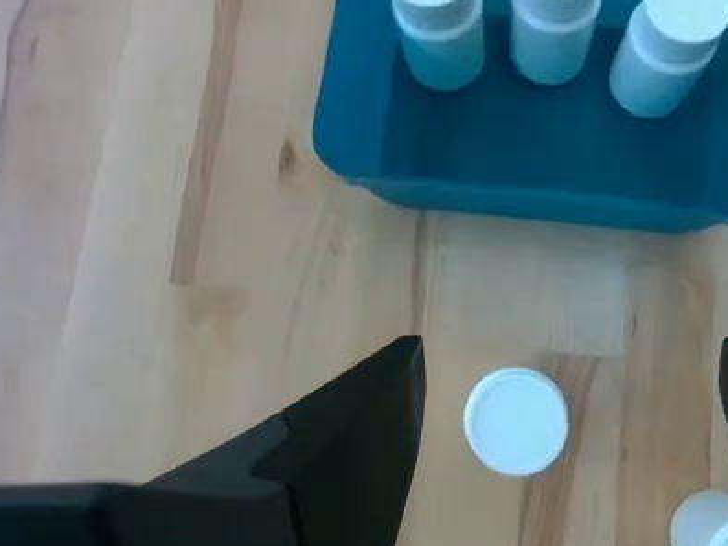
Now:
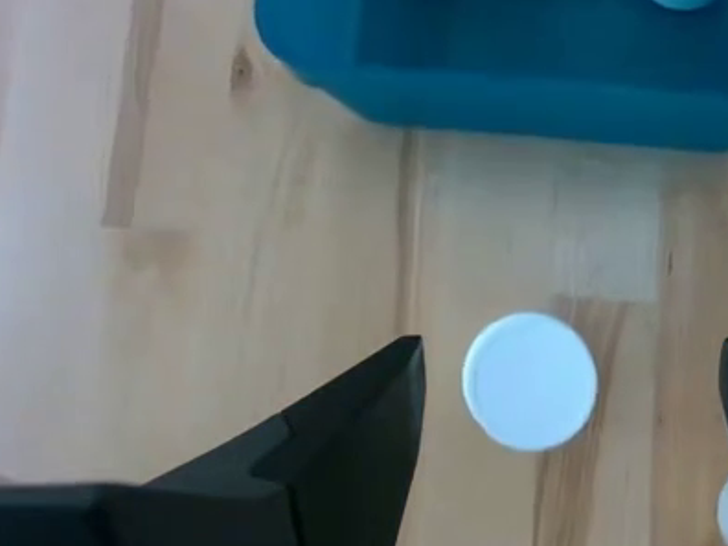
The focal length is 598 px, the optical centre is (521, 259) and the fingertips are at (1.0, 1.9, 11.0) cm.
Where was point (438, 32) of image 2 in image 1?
[448, 136]
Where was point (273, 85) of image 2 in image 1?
[313, 170]
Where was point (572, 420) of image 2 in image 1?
[550, 450]
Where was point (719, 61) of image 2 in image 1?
[677, 160]
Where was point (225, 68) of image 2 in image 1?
[275, 158]
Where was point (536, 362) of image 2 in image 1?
[523, 405]
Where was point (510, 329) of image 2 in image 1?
[503, 381]
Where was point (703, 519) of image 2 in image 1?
[658, 538]
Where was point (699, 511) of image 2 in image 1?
[655, 531]
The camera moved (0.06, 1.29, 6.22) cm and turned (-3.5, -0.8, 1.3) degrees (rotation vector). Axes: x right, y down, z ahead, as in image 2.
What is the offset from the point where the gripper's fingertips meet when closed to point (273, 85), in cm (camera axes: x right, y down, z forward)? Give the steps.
In image 1: (313, 170)
Lens distortion: small
With the camera's turn undone = (313, 170) rotated by (3.5, 0.8, -1.3) degrees = (318, 137)
Parallax in y = 137 - 85 = 52 px
Pixels from centre = 137 - 259 = -122 px
Depth = (focal length * move down - pixels from centre * move ahead) / parallax = (598 * 1.29 - (-122) * 6.22) / 52 = (771.42 - (-758.84)) / 52 = 1530.26 / 52 = 29.4 cm
Right of the camera = (x - centre x) * depth / focal length = (273 - 521) * 29.4 / 598 = -12.2 cm
Down from the camera = (y - centre y) * depth / focal length = (85 - 259) * 29.4 / 598 = -8.6 cm
Offset = (right, down, depth) - fingertips = (-12.2, -8.6, 29.4) - (1.0, 1.9, 11.0) = (-13.2, -10.5, 18.4) cm
Between the fingers? no
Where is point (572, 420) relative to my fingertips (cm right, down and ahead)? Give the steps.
In image 1: (550, 450)
Lens distortion: small, but the point shifts too little to triangulate reliably
Depth by eye ≈ 17.8 cm
Right of the camera = (x - centre x) * depth / focal length = (572 - 521) * 17.8 / 598 = 1.5 cm
Down from the camera = (y - centre y) * depth / focal length = (420 - 259) * 17.8 / 598 = 4.8 cm
Offset = (right, down, depth) - fingertips = (1.5, 4.8, 17.8) - (1.0, 1.9, 11.0) = (0.5, 2.9, 6.8) cm
Between the fingers? no
